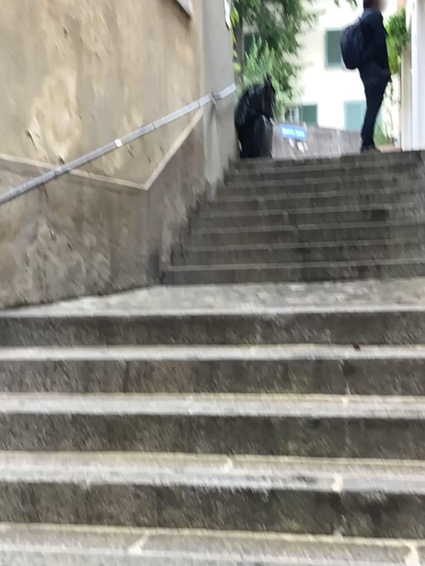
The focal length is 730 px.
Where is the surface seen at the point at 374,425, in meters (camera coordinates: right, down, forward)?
(0.57, 0.50, 2.51)

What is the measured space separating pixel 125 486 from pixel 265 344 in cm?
94

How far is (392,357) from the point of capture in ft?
9.26

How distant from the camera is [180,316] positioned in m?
3.32

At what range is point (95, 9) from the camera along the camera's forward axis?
4744mm

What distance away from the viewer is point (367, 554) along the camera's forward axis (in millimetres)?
2072

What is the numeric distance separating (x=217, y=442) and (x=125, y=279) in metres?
2.31

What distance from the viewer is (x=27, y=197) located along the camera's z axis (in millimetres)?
3738

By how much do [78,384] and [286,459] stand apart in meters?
1.00

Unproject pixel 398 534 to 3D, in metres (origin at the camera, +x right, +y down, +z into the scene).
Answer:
(0.56, 0.75, 2.14)

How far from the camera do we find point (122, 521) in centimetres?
235

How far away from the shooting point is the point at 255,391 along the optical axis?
9.15 feet

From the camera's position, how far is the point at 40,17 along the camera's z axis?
159 inches

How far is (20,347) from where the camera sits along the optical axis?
3.23 m

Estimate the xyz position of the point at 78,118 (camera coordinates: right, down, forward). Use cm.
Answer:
(-81, -99, 445)
